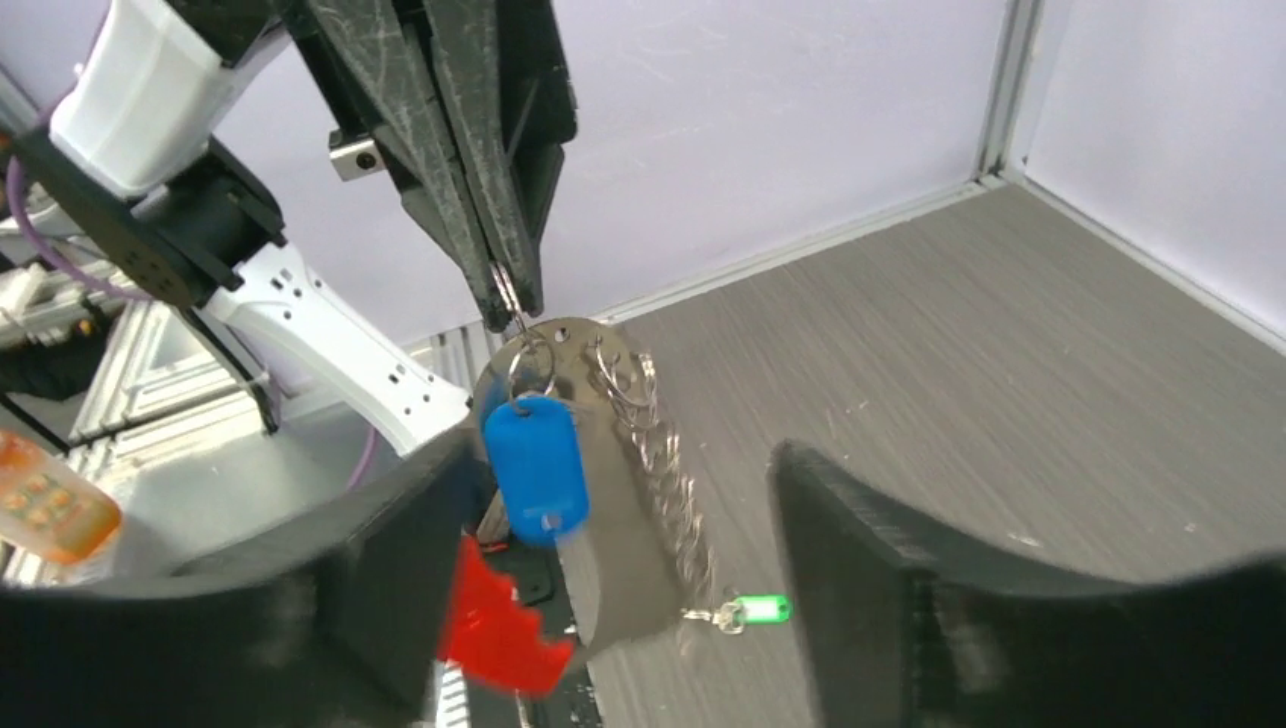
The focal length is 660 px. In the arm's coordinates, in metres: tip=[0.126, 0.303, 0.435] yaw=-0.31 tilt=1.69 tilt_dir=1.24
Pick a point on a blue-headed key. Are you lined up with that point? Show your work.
Blue-headed key: at (536, 467)
Spot straight below the gripper: below the picture
Error right in the picture ≈ -0.022 m
Error up in the picture ≈ 0.003 m
Picture right, in the arm's axes = (cos(yaw), sin(yaw)) = (cos(-0.31), sin(-0.31)) = (0.952, -0.305)
Picture up, in the arm's axes = (-sin(yaw), cos(yaw)) = (0.305, 0.952)
Move = error right · picture right + error up · picture up = -0.022 · (0.952, -0.305) + 0.003 · (0.305, 0.952) = (-0.020, 0.010) m
Goal = tip + move = (0.126, 0.303) + (-0.020, 0.010) = (0.106, 0.313) m
Distance to move = √((-0.020)² + 0.010²) = 0.022 m
Lined up (within 0.02 m)? 0.022 ≥ 0.02, so no
